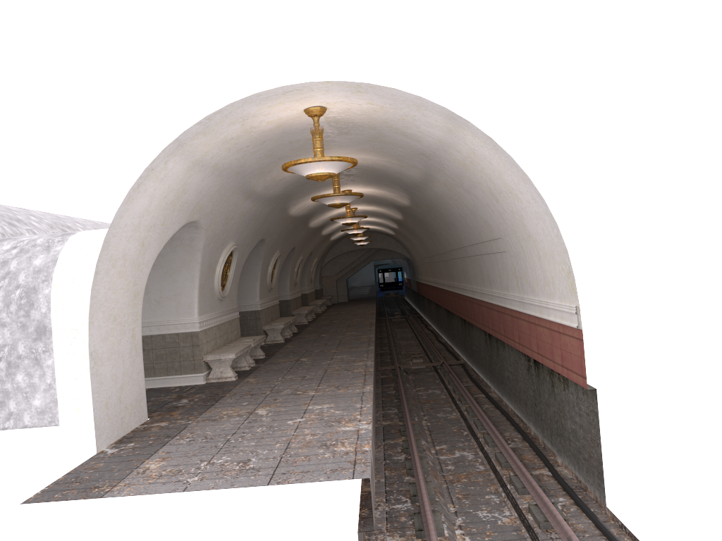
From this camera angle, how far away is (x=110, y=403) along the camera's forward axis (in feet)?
24.9

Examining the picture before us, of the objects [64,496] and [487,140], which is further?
[487,140]

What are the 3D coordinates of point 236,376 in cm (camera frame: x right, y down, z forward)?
(-233, 198, 1169)

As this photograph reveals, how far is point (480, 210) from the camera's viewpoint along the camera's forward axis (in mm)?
10482

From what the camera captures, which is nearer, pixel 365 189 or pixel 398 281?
pixel 365 189

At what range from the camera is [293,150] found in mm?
10452

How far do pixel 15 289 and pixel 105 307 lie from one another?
2316 millimetres

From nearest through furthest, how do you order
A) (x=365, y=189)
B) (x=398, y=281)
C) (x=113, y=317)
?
(x=113, y=317) < (x=365, y=189) < (x=398, y=281)

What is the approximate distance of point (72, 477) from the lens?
6272 mm

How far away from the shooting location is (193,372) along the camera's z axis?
11488 millimetres

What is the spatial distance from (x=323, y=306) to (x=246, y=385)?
70.8ft

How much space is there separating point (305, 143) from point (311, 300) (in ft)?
69.7

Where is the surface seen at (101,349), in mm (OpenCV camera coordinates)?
(-3100, 938, 7460)

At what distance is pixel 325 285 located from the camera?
37678mm

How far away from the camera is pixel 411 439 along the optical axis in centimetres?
952

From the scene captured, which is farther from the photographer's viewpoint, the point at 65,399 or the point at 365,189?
the point at 365,189

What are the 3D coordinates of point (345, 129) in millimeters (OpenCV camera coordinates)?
(-241, -2149, 9507)

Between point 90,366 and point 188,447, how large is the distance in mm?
1464

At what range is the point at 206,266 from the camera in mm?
11740

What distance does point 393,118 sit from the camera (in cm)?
844

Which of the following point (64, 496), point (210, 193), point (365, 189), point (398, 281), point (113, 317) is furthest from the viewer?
point (398, 281)

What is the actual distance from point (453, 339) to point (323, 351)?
7190 millimetres

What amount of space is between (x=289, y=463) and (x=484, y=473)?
12.1 feet
